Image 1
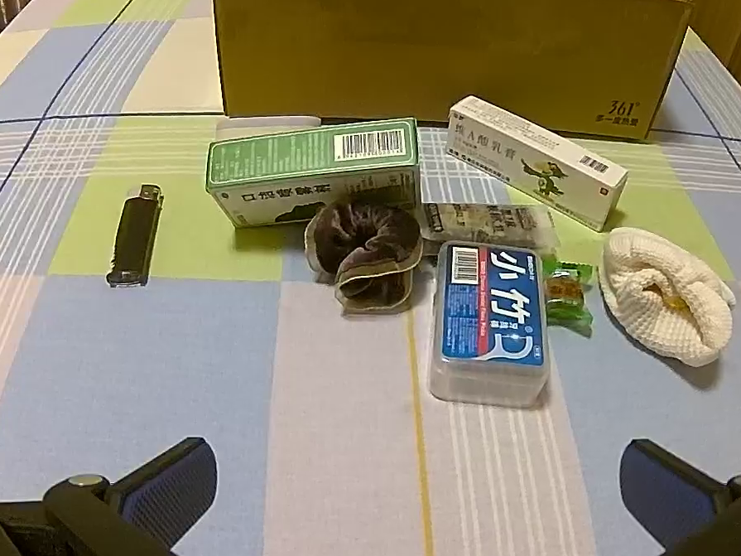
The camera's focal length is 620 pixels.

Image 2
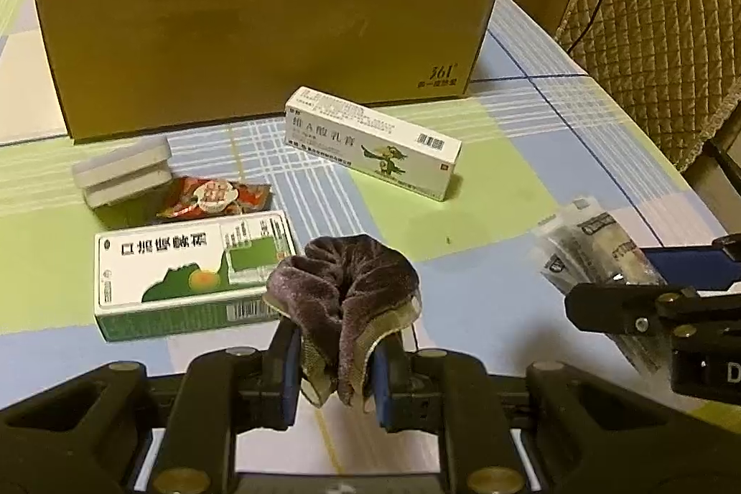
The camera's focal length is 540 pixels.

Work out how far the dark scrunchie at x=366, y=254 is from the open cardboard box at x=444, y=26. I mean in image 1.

Roughly 18.1 centimetres.

